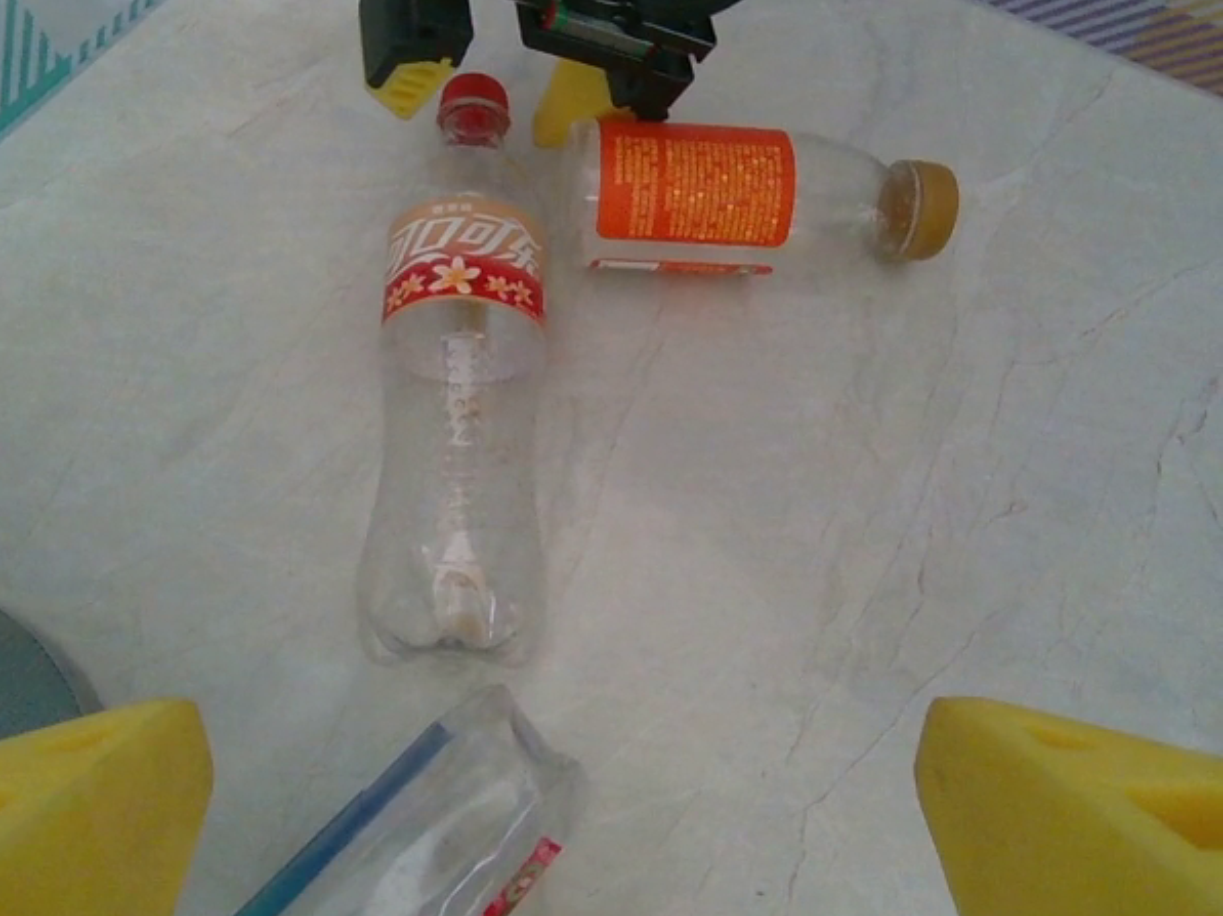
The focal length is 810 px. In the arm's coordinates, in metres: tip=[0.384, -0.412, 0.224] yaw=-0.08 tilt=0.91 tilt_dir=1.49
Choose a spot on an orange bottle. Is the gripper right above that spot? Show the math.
Orange bottle: pixel (732, 193)
Spot straight below the gripper: (558, 791)
Gap right in the picture: about 0.068 m
Gap up in the picture: about 0.205 m
Picture right, in the arm's axes = (cos(yaw), sin(yaw)) = (cos(-0.08), sin(-0.08)) = (0.997, -0.080)
Picture up, in the arm's axes = (-sin(yaw), cos(yaw)) = (0.080, 0.997)
Move = gap right * picture right + gap up * picture up = 0.068 * (0.997, -0.080) + 0.205 * (0.080, 0.997) = (0.084, 0.199) m
New position = tip + move = (0.384, -0.412) + (0.084, 0.199) = (0.468, -0.213) m
Length of the move = sqrt(0.084^2 + 0.199^2) = 0.216 m
Lined up (within 0.02 m)? 0.216 >= 0.02, so no
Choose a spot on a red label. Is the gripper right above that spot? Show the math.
Red label: pixel (461, 285)
Spot straight below the gripper: (558, 791)
Gap right in the picture: about -0.032 m
Gap up in the picture: about 0.161 m
Picture right, in the arm's axes = (cos(yaw), sin(yaw)) = (cos(-0.08), sin(-0.08)) = (0.997, -0.080)
Picture up, in the arm's axes = (-sin(yaw), cos(yaw)) = (0.080, 0.997)
Move = gap right * picture right + gap up * picture up = -0.032 * (0.997, -0.080) + 0.161 * (0.080, 0.997) = (-0.019, 0.163) m
New position = tip + move = (0.384, -0.412) + (-0.019, 0.163) = (0.365, -0.249) m
Length of the move = sqrt((-0.019)^2 + 0.163^2) = 0.164 m
Lined up (within 0.02 m)? 0.164 >= 0.02, so no
